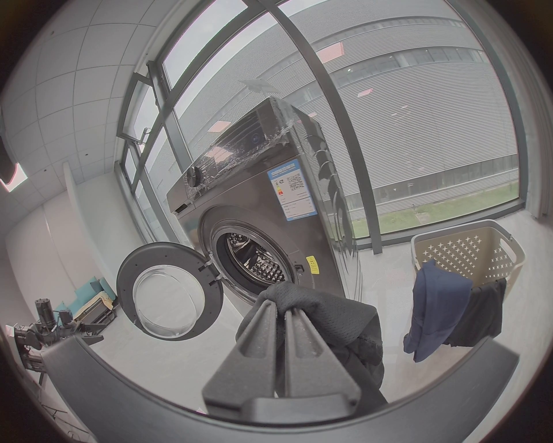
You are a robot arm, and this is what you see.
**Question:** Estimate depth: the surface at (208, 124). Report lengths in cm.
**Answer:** 117.3

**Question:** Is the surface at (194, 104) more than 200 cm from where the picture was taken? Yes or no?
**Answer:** No.

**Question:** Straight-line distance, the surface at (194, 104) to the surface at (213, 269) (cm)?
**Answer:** 156.6

